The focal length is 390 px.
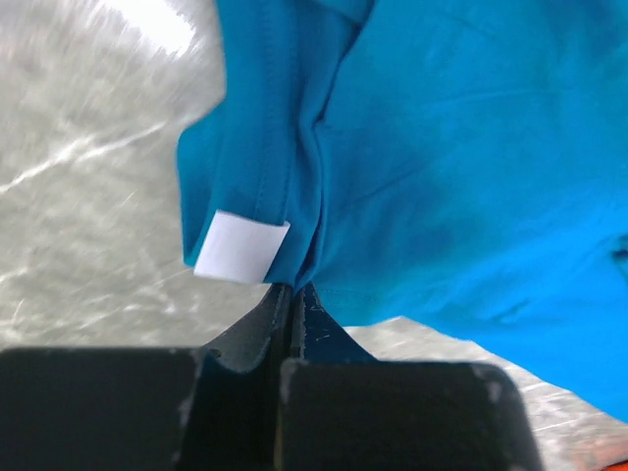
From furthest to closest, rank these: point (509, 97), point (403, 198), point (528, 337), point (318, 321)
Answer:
point (528, 337) → point (403, 198) → point (509, 97) → point (318, 321)

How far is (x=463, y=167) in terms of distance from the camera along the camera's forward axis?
15.8 centimetres

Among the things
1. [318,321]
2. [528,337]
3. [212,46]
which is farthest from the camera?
[528,337]

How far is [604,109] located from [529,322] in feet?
0.42

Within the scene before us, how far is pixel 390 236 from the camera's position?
17.5cm

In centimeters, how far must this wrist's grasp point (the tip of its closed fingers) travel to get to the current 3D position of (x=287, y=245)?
1.7

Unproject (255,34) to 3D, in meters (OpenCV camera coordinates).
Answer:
(-0.018, -0.063, 0.118)

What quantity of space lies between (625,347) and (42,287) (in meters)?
0.35

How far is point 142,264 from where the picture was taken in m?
0.18

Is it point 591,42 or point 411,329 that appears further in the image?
point 411,329

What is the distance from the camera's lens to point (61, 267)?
0.566 feet

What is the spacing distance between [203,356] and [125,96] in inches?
4.66

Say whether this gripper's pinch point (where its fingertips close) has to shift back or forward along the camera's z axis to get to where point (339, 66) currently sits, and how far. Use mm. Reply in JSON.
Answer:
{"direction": "back", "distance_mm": 19}

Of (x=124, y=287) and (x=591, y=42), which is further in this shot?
(x=124, y=287)

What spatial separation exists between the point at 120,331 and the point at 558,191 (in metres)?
0.23

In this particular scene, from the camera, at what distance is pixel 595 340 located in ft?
0.81

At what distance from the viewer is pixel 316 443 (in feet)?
0.10

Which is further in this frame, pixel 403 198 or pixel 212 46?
pixel 403 198

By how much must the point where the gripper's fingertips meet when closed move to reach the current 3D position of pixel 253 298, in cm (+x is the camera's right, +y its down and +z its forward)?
(-2.5, 1.4, 5.1)

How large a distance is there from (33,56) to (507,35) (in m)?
0.15

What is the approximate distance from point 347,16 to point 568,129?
0.10 m

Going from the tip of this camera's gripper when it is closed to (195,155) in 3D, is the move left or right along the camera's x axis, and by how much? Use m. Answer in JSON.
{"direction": "left", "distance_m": 0.037}

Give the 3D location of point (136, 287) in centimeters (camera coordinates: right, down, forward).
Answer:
(-8.6, 2.4, 18.6)

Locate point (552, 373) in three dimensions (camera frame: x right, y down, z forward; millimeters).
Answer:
(171, 96, 270)

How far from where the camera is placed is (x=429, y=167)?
0.16m

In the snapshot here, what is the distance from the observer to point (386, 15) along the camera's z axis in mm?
120

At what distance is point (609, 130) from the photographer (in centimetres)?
15.2
